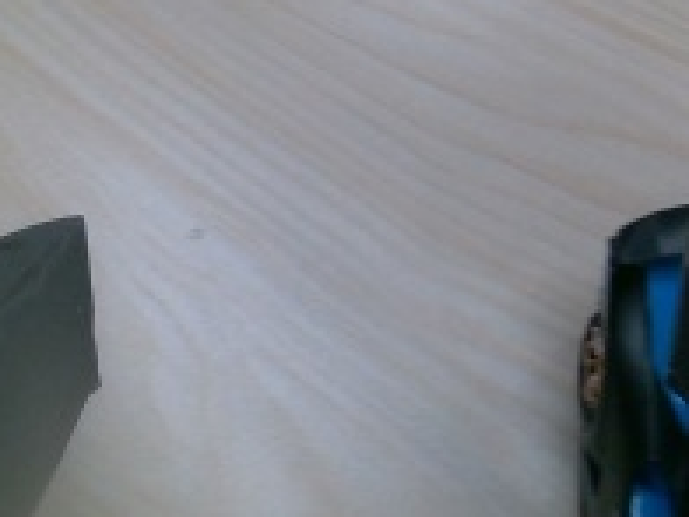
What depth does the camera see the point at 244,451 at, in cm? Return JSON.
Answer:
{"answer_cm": 16.2}
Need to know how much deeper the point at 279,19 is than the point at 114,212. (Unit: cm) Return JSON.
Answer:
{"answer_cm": 3.2}
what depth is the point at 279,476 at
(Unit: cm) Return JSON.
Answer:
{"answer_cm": 16.0}
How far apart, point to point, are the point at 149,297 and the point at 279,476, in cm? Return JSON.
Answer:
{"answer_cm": 5.2}
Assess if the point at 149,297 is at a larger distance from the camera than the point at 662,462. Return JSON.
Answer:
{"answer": true}
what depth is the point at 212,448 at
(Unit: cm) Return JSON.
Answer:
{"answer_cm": 16.2}
